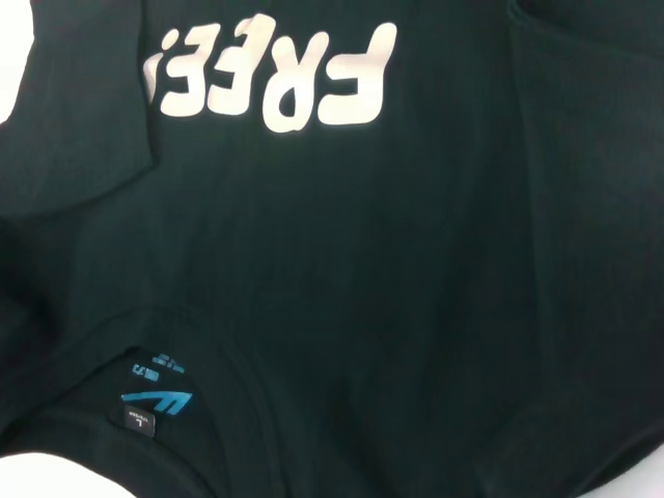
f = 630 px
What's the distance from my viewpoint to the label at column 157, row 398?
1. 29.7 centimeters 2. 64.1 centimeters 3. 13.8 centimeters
1
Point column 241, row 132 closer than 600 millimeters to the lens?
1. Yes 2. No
1
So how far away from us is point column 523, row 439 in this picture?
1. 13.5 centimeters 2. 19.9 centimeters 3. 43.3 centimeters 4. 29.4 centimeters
2
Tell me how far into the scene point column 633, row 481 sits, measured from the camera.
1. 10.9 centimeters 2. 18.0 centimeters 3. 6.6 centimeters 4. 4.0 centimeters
2
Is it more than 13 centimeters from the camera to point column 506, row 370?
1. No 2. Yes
2
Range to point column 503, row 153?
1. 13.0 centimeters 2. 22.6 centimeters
2
